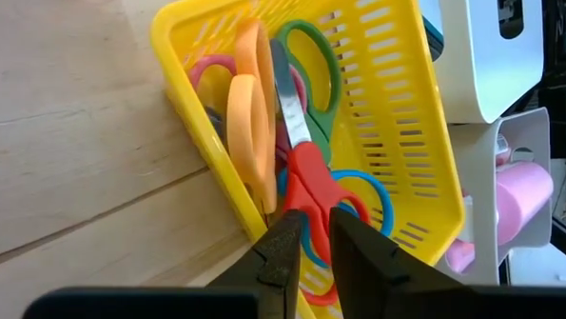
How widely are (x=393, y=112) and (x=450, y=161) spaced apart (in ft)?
0.13

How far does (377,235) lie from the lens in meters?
0.08

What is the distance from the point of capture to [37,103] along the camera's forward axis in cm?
10.3

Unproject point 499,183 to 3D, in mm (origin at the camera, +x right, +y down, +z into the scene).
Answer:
(150, 16, 209)

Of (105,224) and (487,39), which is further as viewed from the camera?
(487,39)

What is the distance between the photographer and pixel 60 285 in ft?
0.35

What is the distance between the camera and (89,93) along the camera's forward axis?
0.371ft

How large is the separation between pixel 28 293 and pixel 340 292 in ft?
0.34

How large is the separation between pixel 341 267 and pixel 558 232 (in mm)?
369

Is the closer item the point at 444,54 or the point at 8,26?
the point at 8,26

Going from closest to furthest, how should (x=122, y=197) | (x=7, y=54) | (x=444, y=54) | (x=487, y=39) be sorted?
(x=7, y=54) → (x=122, y=197) → (x=444, y=54) → (x=487, y=39)

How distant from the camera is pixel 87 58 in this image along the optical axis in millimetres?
113

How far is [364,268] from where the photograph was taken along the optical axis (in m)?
0.07

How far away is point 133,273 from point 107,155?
0.158 feet

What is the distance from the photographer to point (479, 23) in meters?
0.30

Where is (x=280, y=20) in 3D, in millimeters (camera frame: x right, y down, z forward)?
(-1, -67, 150)

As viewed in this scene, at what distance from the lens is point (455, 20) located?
14.9 cm

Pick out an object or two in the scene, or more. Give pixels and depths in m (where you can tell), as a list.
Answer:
- red-handled scissors (306, 183): 0.129 m
- pivot (303, 150)
- blades (285, 92)
- yellow tray (397, 116): 0.175 m
